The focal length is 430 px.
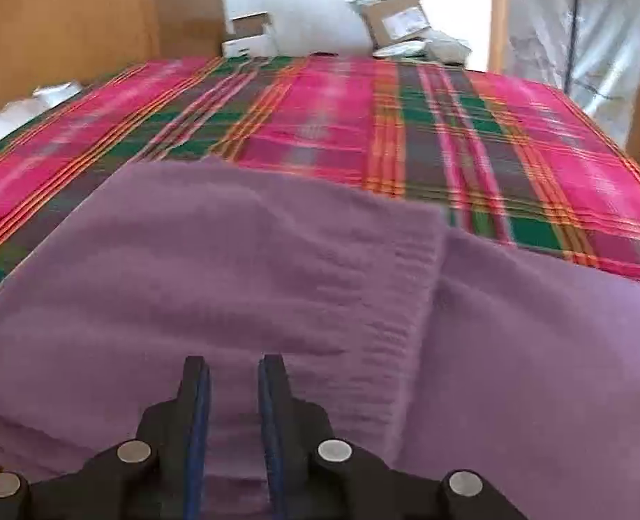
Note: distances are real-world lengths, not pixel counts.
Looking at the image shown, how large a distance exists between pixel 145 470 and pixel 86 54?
1.199 m

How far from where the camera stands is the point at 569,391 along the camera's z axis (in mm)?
160

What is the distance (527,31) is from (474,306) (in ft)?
5.951

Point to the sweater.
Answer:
[309,296]

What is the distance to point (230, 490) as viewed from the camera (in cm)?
12.7

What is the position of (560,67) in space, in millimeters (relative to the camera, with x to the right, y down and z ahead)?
(1110, -817, 1539)

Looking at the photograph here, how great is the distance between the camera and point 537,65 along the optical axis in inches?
61.41

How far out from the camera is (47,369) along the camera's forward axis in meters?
0.155

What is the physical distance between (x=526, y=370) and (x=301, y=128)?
30.5cm

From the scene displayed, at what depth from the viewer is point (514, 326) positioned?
0.618 ft

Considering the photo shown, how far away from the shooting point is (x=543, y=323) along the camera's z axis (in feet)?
0.621

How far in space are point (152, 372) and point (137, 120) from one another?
361 millimetres

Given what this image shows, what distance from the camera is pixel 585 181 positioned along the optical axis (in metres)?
0.338

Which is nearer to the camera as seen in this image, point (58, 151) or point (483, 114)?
point (58, 151)

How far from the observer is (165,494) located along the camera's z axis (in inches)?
2.61

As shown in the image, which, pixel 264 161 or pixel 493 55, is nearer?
pixel 264 161

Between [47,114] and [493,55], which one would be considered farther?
[493,55]

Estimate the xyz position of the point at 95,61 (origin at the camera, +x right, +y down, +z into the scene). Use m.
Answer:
(-0.580, -0.544, 0.943)
